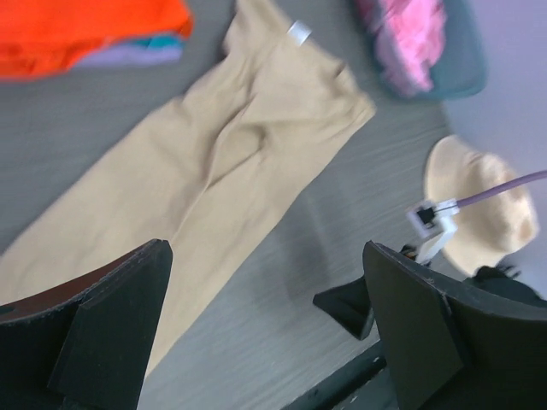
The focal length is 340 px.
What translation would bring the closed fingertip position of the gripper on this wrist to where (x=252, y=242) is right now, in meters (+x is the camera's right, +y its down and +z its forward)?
(-0.026, 0.029, 0.296)

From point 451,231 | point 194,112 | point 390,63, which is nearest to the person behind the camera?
point 451,231

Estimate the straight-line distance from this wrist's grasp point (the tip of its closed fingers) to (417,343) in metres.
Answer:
0.07

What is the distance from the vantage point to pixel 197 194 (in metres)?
0.42

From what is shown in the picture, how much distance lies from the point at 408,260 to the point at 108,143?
1.250ft

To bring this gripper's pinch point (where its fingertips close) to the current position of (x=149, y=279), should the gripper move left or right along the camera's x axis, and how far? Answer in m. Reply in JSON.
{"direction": "left", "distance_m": 0.042}

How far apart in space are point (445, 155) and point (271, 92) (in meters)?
0.38

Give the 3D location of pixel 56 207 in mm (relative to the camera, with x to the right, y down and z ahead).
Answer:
(-234, 1, 358)

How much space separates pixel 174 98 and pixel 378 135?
0.35 meters

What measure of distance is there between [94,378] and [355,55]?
0.64 m

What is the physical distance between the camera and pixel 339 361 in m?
0.48

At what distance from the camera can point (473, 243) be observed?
638 mm

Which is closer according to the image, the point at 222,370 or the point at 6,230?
the point at 6,230

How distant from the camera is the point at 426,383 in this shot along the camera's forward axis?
0.09 m

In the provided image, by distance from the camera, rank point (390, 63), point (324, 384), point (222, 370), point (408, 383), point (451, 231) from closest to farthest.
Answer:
point (408, 383), point (451, 231), point (222, 370), point (324, 384), point (390, 63)

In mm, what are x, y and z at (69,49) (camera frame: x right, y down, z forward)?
(-221, -169, 357)

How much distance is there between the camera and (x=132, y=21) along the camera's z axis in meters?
0.38

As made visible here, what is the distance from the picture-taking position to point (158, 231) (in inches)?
15.51

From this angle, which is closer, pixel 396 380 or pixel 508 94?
pixel 396 380

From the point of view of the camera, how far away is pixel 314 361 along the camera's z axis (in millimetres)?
467

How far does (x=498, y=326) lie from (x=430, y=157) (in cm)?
65.4

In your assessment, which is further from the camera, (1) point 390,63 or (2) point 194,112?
(1) point 390,63

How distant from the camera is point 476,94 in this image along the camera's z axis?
0.68m

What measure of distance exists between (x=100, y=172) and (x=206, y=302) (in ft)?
0.65

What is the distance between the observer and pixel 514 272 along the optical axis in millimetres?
716

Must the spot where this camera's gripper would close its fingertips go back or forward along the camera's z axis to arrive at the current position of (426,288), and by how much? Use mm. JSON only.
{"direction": "back", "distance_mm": 60}

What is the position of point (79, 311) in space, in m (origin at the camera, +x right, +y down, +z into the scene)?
(-0.045, 0.024, 0.078)
